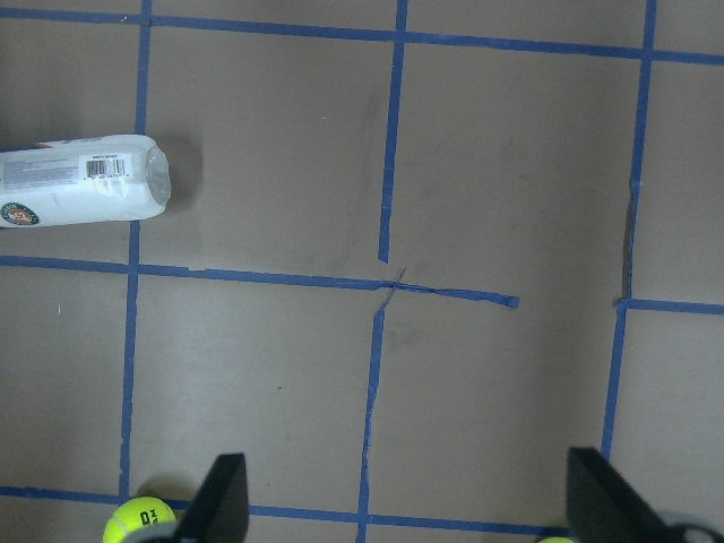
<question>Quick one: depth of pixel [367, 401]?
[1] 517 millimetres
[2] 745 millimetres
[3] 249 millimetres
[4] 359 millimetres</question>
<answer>1</answer>
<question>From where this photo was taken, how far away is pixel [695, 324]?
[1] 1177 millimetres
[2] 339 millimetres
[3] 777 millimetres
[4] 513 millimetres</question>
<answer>4</answer>
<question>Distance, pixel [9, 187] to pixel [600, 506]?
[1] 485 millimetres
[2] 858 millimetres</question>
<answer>1</answer>
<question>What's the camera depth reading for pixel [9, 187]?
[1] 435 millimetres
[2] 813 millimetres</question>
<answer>1</answer>
